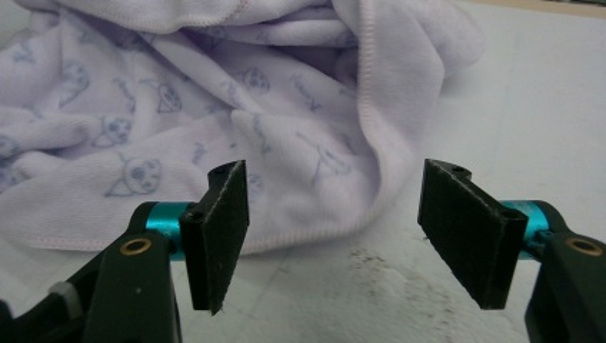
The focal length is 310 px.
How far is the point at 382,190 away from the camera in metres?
0.150

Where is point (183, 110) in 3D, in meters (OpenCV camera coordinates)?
(-0.071, -0.036, 0.185)

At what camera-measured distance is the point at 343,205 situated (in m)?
0.151

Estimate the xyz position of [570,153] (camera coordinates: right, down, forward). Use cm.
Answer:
(15.1, -1.0, 17.3)

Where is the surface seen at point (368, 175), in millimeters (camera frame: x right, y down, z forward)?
(34, 2, 160)

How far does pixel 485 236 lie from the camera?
7.1 centimetres

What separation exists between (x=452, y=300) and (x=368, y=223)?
48mm

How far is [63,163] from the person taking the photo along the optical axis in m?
0.164

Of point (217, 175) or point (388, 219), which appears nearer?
point (217, 175)

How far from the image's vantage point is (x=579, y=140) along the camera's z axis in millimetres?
179

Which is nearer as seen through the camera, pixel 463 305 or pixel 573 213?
pixel 463 305

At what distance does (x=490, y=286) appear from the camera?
70 mm

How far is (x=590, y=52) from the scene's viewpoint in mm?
231

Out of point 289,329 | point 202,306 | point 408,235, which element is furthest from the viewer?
point 408,235

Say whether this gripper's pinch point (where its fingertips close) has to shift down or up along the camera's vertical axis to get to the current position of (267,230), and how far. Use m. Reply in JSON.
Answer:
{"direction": "down", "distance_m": 0.023}

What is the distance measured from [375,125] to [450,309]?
0.091m

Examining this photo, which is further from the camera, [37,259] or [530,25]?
[530,25]

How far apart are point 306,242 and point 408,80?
0.098 meters

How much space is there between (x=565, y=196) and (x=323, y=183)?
0.404 ft

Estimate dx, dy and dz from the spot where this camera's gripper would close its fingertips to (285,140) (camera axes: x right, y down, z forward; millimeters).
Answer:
(-17, -21, 40)

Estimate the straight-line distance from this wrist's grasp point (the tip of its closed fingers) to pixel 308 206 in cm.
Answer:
4.3

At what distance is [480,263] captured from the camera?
73mm

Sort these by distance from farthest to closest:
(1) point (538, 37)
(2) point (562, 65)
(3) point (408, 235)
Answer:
(1) point (538, 37) > (2) point (562, 65) > (3) point (408, 235)

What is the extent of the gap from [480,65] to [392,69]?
0.118 m

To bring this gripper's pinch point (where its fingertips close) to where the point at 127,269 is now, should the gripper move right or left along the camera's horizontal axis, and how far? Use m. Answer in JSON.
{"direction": "left", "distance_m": 0.042}

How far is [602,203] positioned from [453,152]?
7.1cm

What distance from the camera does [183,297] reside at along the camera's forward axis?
0.428ft
